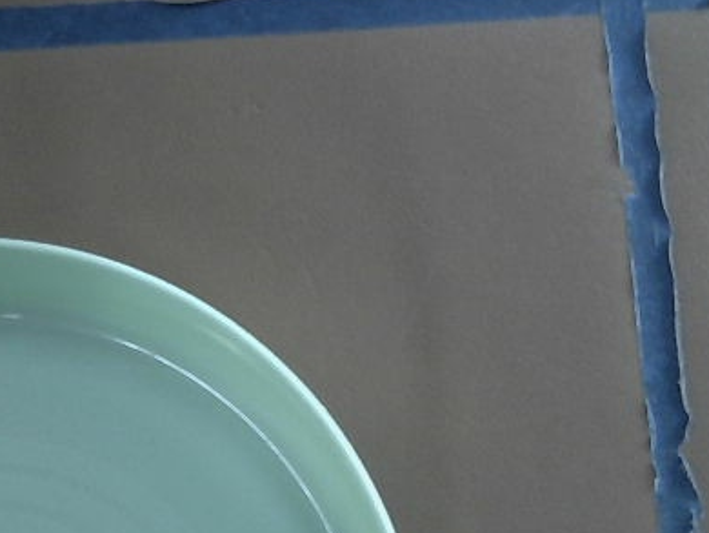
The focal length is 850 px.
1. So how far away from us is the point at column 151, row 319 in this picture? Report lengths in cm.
17.5 centimeters.
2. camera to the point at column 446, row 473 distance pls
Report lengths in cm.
17.7 centimeters.
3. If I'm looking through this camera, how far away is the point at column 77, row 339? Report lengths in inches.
6.9 inches.
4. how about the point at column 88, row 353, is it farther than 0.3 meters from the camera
No.
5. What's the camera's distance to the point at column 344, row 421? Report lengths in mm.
178 millimeters.
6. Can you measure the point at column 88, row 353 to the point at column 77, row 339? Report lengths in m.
0.004 meters.
